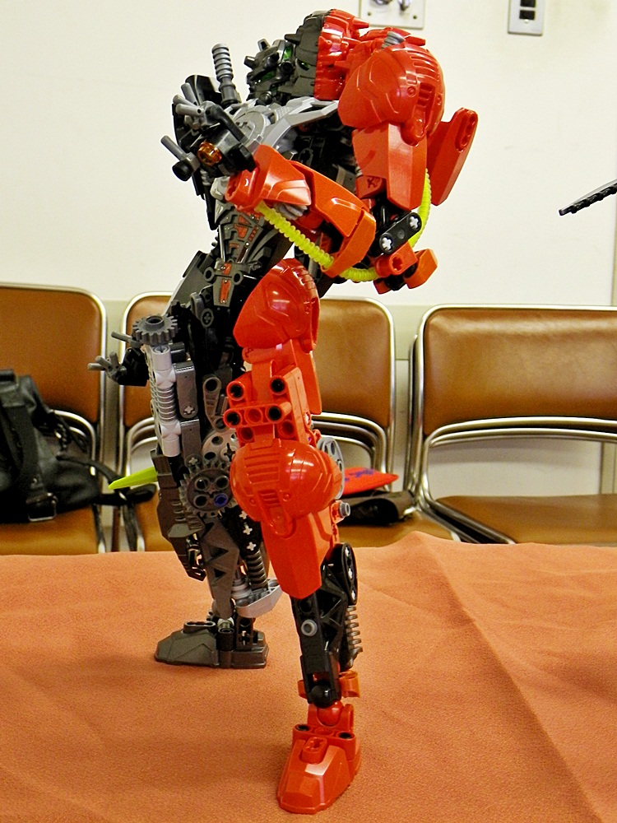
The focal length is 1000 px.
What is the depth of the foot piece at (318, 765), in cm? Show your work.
Edge pixels: (339, 701), (309, 814)
Actual size ≈ 4.2 cm
Apparent size = √((339 − 309)² + (814 − 701)²) = 117 px
Distance from the camera = focal length × actual size / apparent size = 1000 × 4.2 / 117 = 35.9 cm
